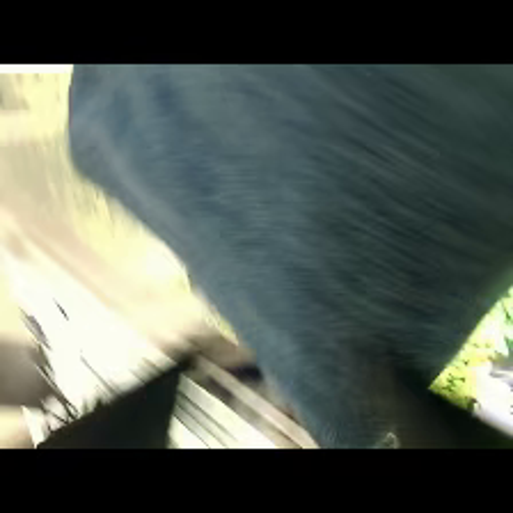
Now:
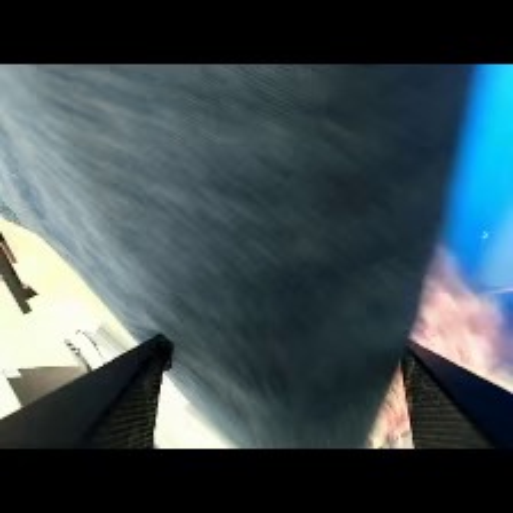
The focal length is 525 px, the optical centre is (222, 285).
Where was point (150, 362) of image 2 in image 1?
on the gripper
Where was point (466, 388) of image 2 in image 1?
on the gripper
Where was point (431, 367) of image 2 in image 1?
on the gripper
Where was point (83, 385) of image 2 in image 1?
on the gripper
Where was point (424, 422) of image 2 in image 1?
on the gripper
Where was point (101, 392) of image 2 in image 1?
on the gripper
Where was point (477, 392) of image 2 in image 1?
on the gripper
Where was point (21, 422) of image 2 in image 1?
on the gripper
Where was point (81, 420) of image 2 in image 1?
on the gripper
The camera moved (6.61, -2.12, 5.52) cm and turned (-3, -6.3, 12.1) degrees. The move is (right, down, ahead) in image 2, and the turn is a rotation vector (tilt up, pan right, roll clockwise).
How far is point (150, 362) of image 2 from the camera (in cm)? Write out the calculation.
Same point in image 1: it moves with the camera, so can't triangulate
Depth: about 14.6 cm
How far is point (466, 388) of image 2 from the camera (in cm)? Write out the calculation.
Same point in image 1: it moves with the camera, so can't triangulate
Depth: about 12.7 cm
